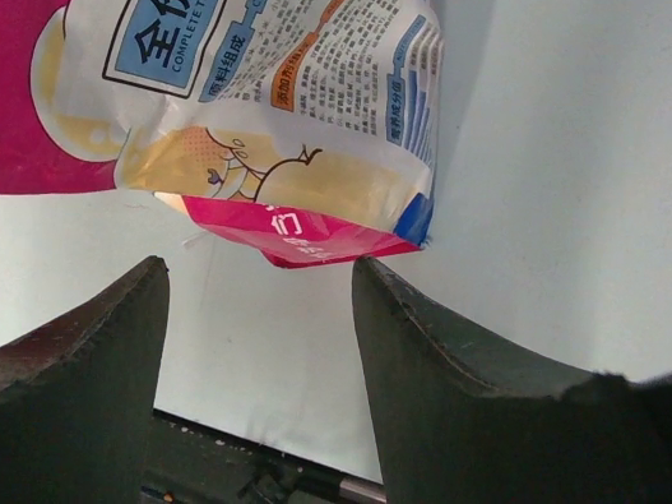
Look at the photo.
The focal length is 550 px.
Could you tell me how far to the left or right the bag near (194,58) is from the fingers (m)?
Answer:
0.023 left
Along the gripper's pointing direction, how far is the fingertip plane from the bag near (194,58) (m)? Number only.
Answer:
0.079
